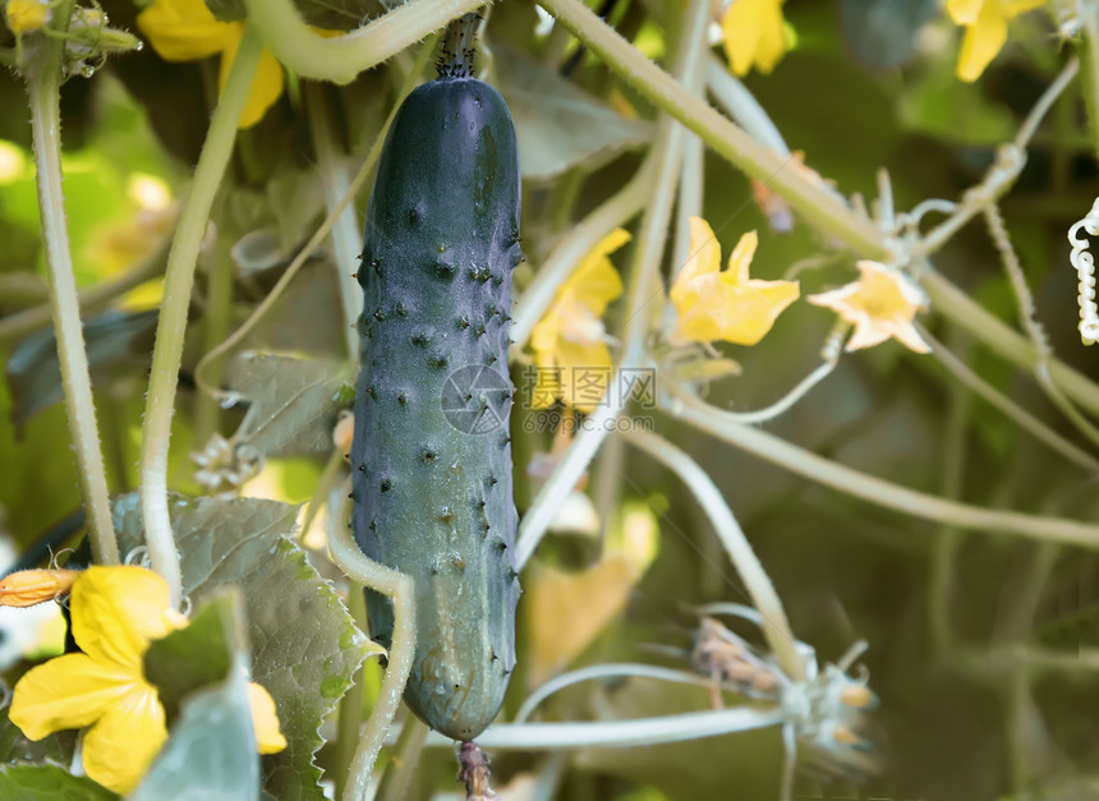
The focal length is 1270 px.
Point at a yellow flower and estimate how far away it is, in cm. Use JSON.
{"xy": [578, 332], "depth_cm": 27.9}
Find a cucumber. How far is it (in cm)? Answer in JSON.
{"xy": [444, 394], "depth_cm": 22.9}
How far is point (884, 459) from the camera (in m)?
0.35
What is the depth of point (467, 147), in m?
0.23
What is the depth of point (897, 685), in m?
0.35
